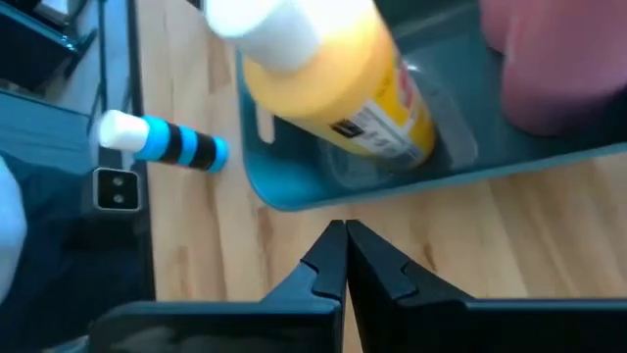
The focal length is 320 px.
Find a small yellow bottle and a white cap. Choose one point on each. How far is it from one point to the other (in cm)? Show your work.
Small yellow bottle: at (329, 79), depth: about 9.2 cm
White cap: at (122, 128), depth: about 21.5 cm
Gap across the image: about 13.7 cm
Depth gap = 21.5 - 9.2 = 12.3 cm
Distance = sqrt(gap across the image^2 + depth gap^2) = sqrt(13.7^2 + 12.3^2) = 18.4 cm
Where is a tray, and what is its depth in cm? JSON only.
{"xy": [306, 176], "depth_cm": 21.7}
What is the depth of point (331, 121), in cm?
10.6
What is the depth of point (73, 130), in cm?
204.2
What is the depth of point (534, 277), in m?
0.176
